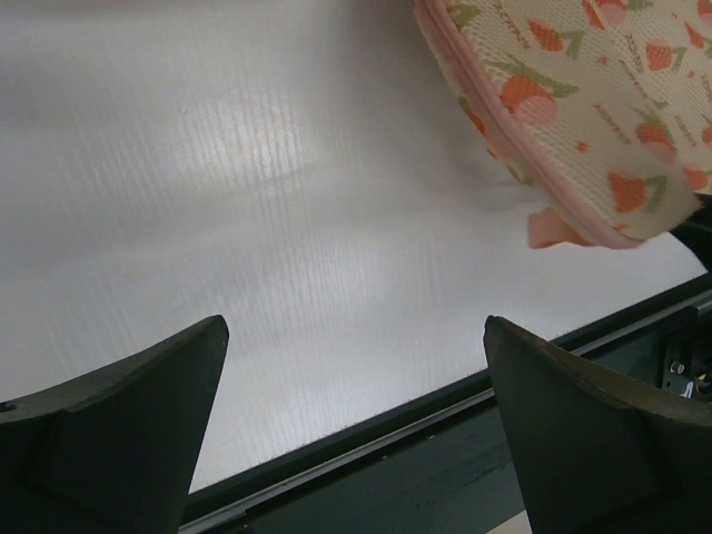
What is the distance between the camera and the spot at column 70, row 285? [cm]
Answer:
20.5 cm.
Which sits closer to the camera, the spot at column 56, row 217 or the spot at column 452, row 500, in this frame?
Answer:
The spot at column 56, row 217.
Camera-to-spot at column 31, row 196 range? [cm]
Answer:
18.9 cm.
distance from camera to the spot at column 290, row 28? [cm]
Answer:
21.6 cm.
